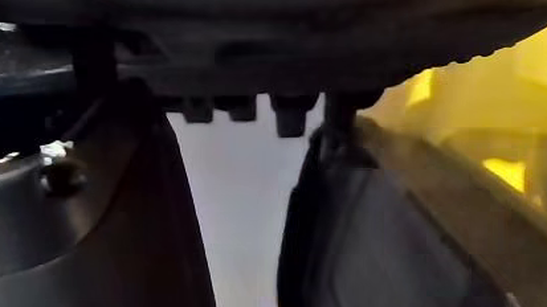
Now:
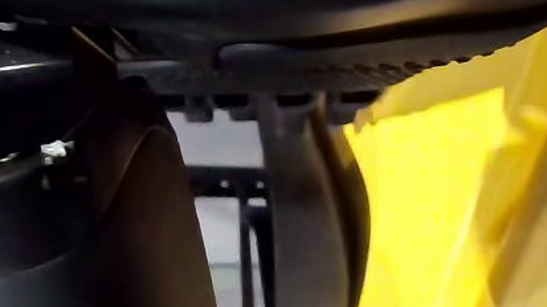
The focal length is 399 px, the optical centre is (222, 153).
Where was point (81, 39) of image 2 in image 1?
on the gripper
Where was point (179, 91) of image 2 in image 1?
on the gripper
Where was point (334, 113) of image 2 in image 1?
on the gripper
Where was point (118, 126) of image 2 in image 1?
on the gripper
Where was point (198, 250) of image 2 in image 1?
on the gripper
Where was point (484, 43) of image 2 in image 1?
on the gripper
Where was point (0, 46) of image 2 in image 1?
on the gripper
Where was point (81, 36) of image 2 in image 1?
on the gripper
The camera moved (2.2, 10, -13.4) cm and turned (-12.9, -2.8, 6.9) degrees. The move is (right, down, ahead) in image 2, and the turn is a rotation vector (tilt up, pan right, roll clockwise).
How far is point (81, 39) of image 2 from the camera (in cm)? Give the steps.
In image 1: it moves with the camera, so can't triangulate
Estimated depth ≈ 6.2 cm
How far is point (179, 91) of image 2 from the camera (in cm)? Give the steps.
In image 1: it moves with the camera, so can't triangulate
Estimated depth ≈ 8.1 cm
